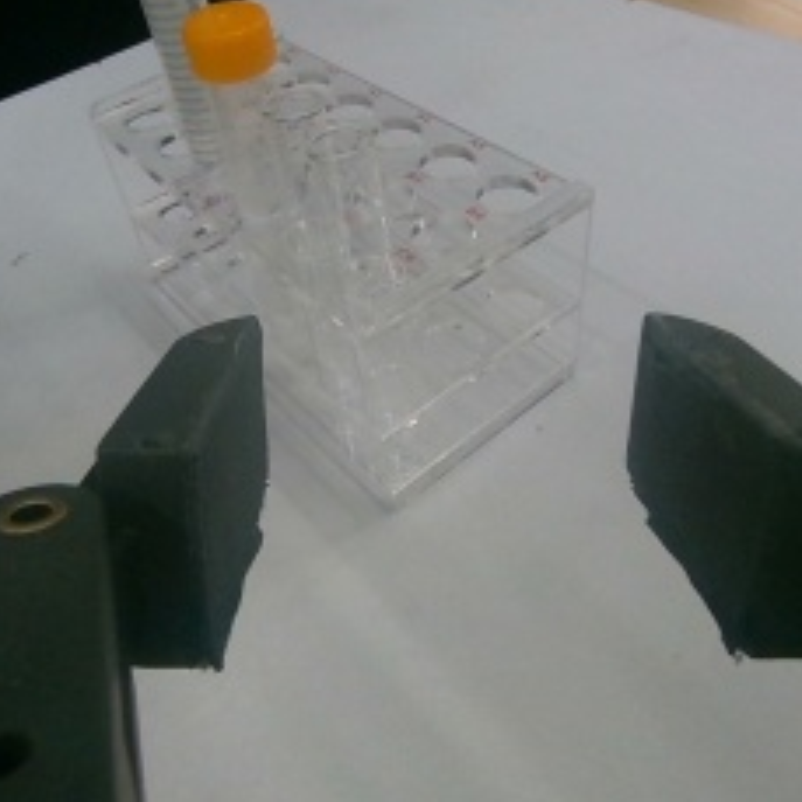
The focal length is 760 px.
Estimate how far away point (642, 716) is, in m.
0.179
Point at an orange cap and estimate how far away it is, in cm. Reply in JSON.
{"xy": [229, 29], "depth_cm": 17.2}
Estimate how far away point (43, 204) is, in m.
0.352
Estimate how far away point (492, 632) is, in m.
0.197
